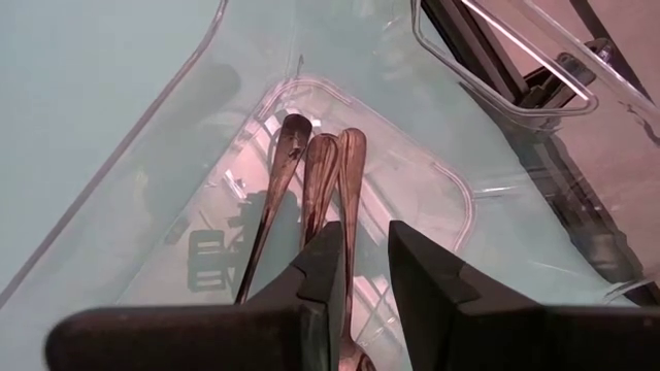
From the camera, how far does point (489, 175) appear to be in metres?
0.213

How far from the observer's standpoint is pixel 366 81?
8.22 inches

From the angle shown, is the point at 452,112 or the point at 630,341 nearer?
the point at 630,341

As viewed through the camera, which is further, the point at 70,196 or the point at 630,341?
the point at 70,196

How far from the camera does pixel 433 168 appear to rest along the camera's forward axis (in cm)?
20.8

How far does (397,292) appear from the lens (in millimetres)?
94

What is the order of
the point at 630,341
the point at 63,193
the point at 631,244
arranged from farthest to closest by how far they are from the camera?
1. the point at 631,244
2. the point at 63,193
3. the point at 630,341

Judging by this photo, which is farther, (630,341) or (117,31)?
(117,31)

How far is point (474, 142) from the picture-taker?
0.711 ft

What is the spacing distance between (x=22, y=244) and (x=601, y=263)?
1.108ft

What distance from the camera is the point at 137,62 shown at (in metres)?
0.185

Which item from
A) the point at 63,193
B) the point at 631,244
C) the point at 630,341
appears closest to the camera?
the point at 630,341

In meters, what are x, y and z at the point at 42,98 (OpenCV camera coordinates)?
(-0.150, -0.045, 0.174)

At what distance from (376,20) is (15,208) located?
229 millimetres

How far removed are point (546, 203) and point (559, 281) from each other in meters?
0.052

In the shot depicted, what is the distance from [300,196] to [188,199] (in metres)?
0.062

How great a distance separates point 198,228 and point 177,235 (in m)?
0.011

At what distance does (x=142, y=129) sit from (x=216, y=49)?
0.202 feet

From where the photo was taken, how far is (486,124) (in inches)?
8.63

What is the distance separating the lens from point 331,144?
0.187m

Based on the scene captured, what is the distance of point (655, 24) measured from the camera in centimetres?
25.1

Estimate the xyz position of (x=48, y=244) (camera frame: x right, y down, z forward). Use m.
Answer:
(-0.142, 0.031, 0.169)

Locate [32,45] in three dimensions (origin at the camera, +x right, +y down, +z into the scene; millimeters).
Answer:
(-156, -74, 175)
